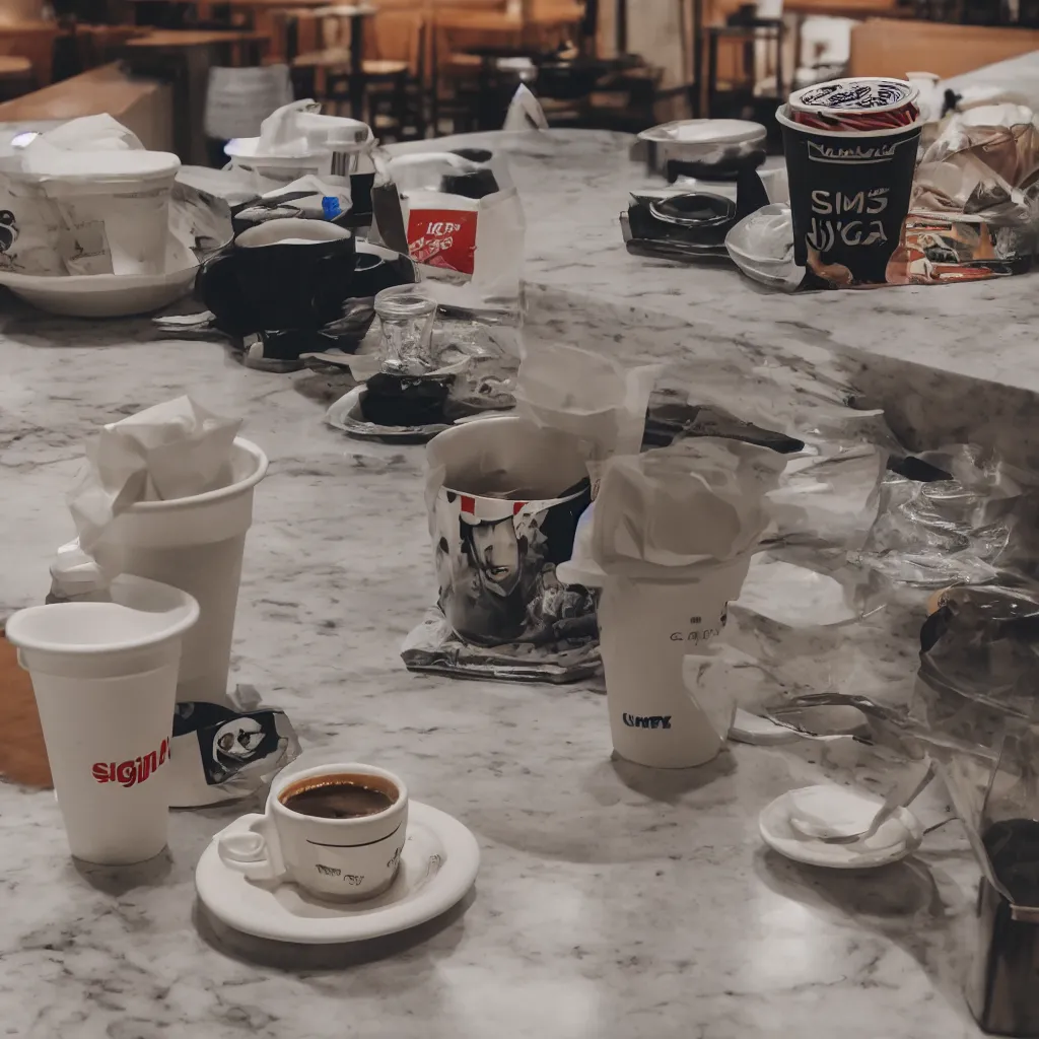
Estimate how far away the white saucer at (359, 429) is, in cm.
149.6
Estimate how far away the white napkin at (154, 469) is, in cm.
82.0
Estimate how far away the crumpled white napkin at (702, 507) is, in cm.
83.3
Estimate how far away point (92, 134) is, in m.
1.880
